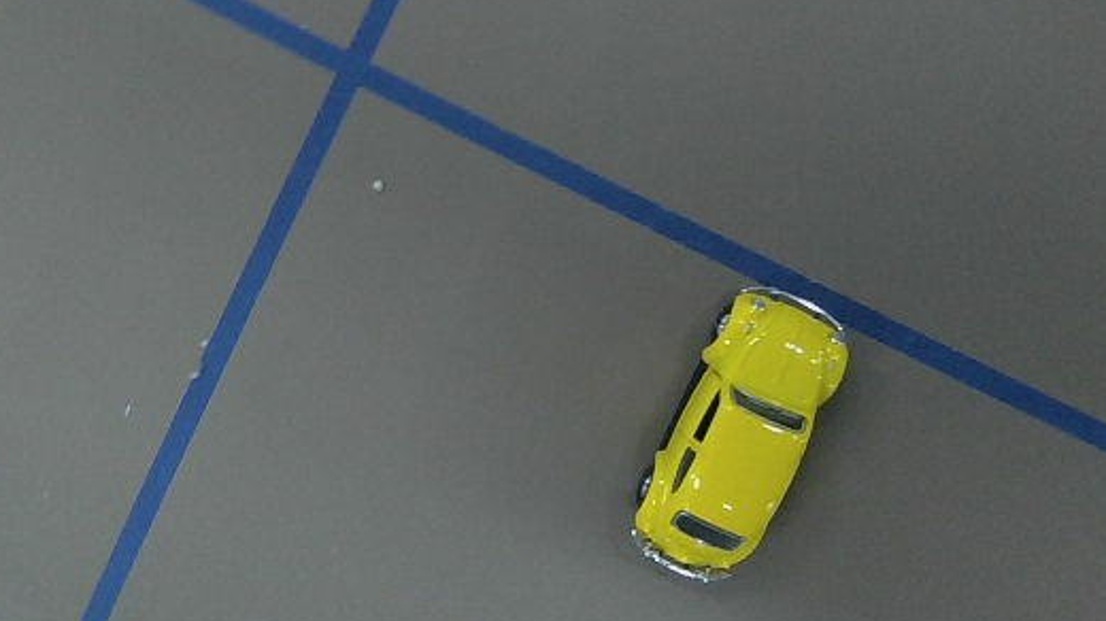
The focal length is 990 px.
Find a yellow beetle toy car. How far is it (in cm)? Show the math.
Location: (773, 364)
Edge pixels: (673, 570), (803, 300)
Size in the image = sqrt((803 - 673)^2 + (570 - 300)^2) = 300 px
Physical size: about 11.3 cm
Depth = focal length * physical size / size in the image = 990 * 11.3 / 300 = 37.3 cm
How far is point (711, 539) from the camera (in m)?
0.356
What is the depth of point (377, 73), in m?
0.376
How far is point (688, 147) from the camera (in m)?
0.378
